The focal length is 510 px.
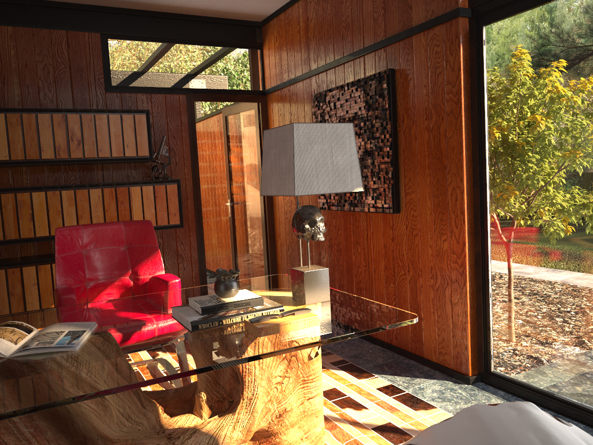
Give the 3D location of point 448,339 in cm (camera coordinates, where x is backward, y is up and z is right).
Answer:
(-290, -66, 86)

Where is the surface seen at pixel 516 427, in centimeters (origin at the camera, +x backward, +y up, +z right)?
(-120, -48, 52)

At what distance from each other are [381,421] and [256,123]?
3.11 metres

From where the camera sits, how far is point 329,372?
9.97 feet

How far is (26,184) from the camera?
151 inches

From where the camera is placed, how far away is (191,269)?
4.46 meters

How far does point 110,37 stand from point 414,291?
9.97ft

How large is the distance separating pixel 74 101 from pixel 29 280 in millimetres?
1398

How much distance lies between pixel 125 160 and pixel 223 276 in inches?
88.3

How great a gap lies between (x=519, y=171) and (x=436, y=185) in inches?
19.3

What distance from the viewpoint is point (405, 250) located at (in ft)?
10.4

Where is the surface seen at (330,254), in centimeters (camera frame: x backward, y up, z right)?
(-395, -25, 26)

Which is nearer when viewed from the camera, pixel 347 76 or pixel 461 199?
pixel 461 199

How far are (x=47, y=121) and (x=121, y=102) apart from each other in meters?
0.68

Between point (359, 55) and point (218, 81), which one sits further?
point (218, 81)

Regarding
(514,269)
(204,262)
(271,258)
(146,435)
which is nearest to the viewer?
(146,435)

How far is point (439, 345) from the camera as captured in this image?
2.97 metres

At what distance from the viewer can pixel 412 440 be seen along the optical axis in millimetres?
1346

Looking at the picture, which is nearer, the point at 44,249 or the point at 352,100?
the point at 352,100

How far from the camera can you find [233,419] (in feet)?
6.45

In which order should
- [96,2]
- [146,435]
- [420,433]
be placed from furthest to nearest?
[96,2] > [146,435] > [420,433]

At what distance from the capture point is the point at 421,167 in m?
2.96

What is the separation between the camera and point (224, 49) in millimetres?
4528
